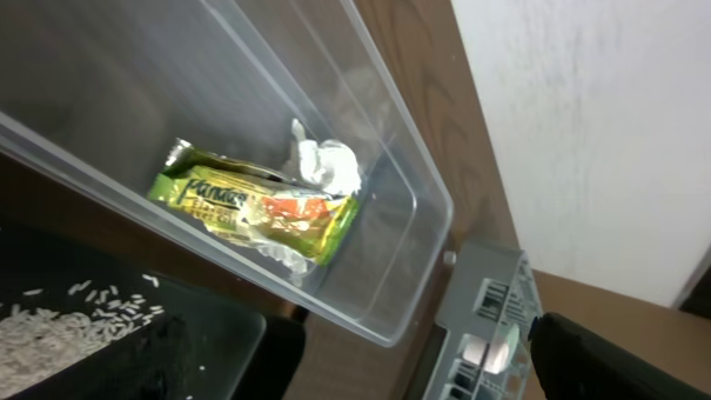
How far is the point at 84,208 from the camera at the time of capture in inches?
8.04

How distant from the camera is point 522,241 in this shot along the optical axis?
100.5 centimetres

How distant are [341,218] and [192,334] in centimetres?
13.4

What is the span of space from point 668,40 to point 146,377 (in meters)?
0.537

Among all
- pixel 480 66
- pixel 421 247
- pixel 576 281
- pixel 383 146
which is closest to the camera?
pixel 383 146

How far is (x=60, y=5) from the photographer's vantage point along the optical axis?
0.179 metres

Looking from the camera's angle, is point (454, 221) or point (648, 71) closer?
point (648, 71)

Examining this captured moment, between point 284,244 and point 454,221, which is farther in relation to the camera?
point 454,221

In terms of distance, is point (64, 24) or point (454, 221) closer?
point (64, 24)

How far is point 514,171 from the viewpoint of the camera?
74.5 centimetres

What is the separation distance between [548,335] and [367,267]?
27.1cm

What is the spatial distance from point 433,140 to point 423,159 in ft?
0.797

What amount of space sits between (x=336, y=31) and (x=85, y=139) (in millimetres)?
207

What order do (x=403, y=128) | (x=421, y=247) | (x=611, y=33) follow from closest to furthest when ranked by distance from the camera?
(x=403, y=128) < (x=421, y=247) < (x=611, y=33)

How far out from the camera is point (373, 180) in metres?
0.351

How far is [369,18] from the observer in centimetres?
36.0

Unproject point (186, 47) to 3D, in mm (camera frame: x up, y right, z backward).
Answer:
(91, -101, -228)

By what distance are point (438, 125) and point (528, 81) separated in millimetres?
150

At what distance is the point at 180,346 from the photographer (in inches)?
3.69

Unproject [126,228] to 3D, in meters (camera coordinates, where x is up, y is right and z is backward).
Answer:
(-0.017, -0.133, -0.222)

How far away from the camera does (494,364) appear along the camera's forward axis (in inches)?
23.66

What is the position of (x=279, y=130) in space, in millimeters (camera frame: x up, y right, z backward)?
(54, -58, -293)

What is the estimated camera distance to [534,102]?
567 millimetres
